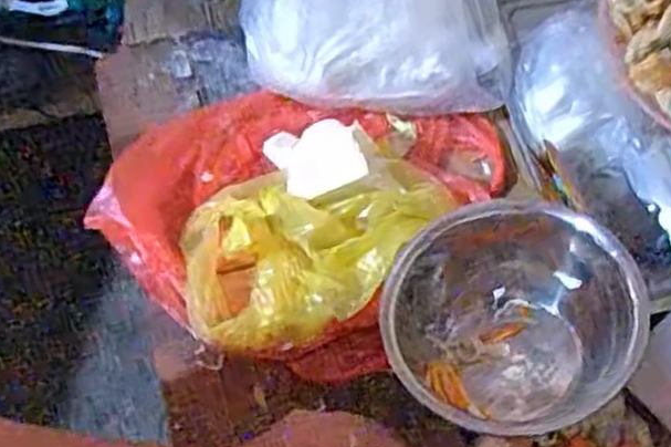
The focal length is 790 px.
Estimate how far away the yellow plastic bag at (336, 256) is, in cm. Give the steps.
Opposite edges: (182, 246), (456, 205)
Physical size ~ 21.1 cm
Size in pixels = sqrt((456 - 182)**2 + (246 - 205)**2) = 277 px
Distance from the camera = focal length * physical size / size in pixels = 790 * 21.1 / 277 = 60.2 cm
